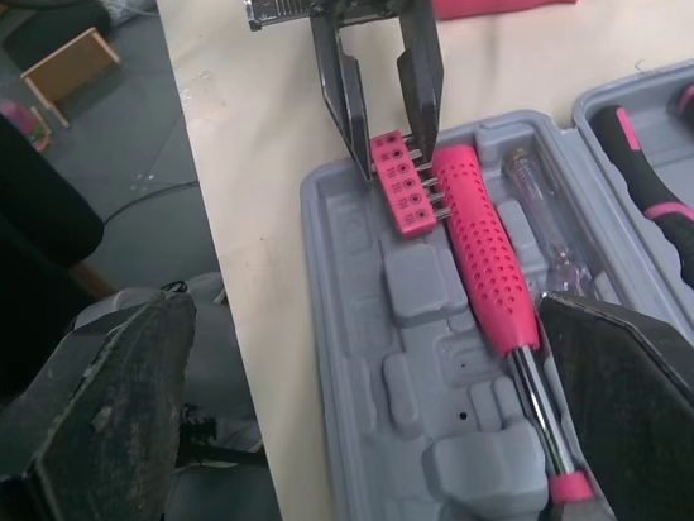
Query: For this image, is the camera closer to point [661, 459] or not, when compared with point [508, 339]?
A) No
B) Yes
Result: B
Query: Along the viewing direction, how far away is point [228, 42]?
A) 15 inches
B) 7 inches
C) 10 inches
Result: A
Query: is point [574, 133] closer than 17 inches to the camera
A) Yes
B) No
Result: A
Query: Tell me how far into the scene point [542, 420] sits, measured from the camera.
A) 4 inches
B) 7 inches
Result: B
